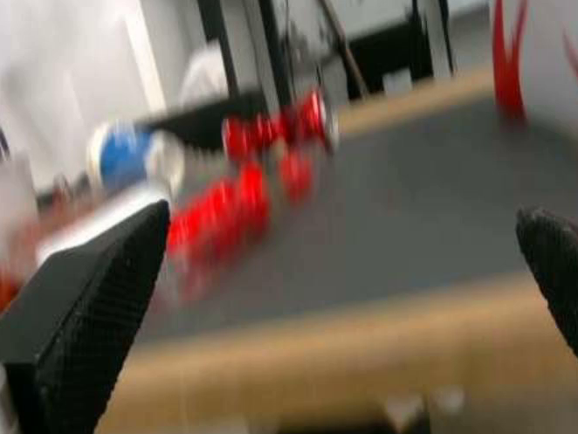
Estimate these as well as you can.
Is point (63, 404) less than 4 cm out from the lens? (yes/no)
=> no
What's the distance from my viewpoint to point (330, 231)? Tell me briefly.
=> Looks like 27.5 cm.
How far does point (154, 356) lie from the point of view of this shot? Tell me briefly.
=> 21.4 cm.
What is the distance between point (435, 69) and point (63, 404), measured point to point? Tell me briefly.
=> My estimate is 276.6 cm.
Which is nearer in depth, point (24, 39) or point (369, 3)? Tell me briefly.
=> Point (24, 39) is in front.
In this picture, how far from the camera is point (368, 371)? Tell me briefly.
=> It's roughly 16.2 cm from the lens.
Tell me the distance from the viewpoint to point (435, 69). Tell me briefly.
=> 257.3 cm.
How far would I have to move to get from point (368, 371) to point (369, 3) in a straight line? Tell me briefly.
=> Just about 267.0 cm.
